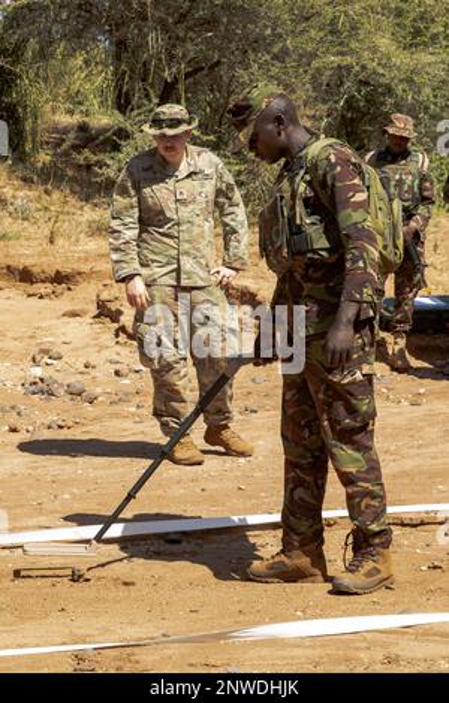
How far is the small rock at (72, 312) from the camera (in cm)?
1210.2
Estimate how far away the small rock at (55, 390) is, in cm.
1051.6
